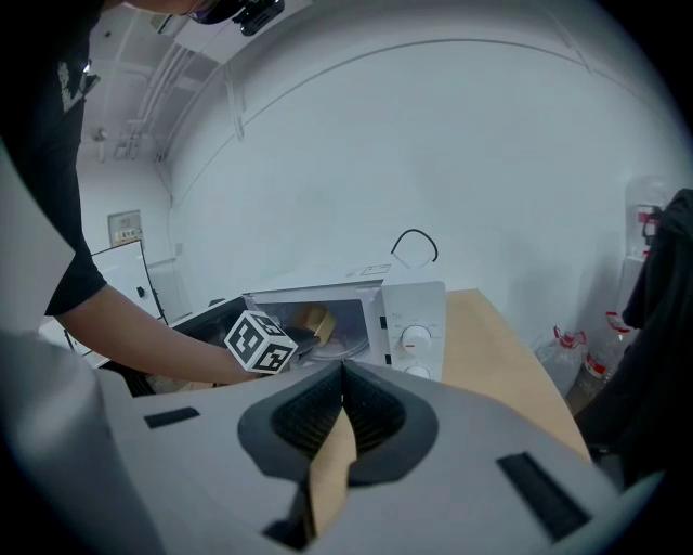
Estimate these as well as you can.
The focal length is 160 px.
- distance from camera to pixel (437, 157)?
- Maybe 21.7 in.
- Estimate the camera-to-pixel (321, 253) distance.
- That's 34.1 in.
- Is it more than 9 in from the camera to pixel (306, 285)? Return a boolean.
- true
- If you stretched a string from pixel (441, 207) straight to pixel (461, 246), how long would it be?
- ~7.5 in
